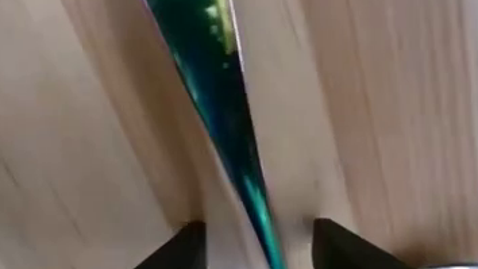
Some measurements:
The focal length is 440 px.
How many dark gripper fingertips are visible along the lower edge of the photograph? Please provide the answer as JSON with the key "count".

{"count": 2}

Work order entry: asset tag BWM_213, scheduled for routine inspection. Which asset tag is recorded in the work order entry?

The recorded asset tag is BWM_213.

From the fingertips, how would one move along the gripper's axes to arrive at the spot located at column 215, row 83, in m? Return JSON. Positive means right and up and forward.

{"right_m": -0.011, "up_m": 0.040, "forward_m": -0.007}

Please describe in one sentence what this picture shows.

The picture shows a close view of a shiny, iridescent green and teal object with a long, tapering shape on a light wooden surface, with dark gripper tips at the lower edge.

